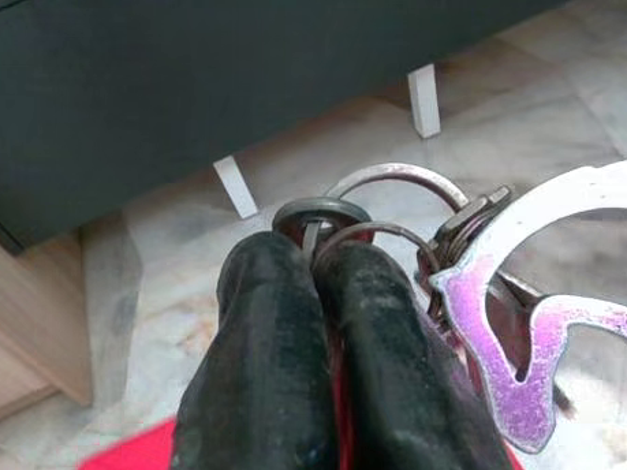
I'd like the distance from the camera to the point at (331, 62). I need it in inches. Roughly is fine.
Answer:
Close to 34 in.
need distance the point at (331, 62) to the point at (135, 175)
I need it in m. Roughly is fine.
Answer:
The distance is about 0.36 m.
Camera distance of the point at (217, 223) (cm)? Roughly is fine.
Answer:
I'd estimate 112 cm.
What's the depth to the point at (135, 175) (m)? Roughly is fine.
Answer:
The point at (135, 175) sits about 0.86 m away.
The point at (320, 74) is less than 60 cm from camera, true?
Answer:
no
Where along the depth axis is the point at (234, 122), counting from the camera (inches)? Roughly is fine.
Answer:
I'd say 34 in.
